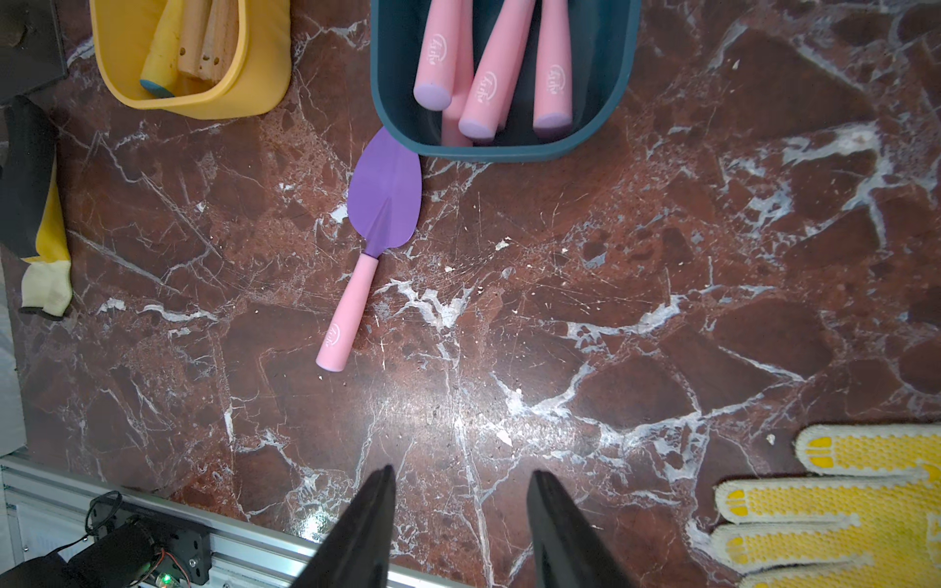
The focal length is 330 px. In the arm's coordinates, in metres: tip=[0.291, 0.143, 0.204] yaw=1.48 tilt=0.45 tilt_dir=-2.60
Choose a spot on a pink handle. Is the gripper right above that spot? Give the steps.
Pink handle: pixel (346, 310)
Going straight down, the gripper lands at: (525, 334)
Offset right in the picture ≈ -0.154 m
Offset up in the picture ≈ 0.016 m
Picture right, in the arm's axes = (cos(yaw), sin(yaw)) = (cos(1.48), sin(1.48)) = (0.091, 0.996)
Picture up, in the arm's axes = (-sin(yaw), cos(yaw)) = (-0.996, 0.091)
Move = offset right * picture right + offset up * picture up = -0.154 * (0.091, 0.996) + 0.016 * (-0.996, 0.091) = (-0.030, -0.152) m
Goal = tip + move = (0.291, 0.143) + (-0.030, -0.152) = (0.261, -0.009) m
Distance to move = sqrt((-0.030)^2 + (-0.152)^2) = 0.155 m
Lined up (within 0.02 m)? 0.155 >= 0.02, so no
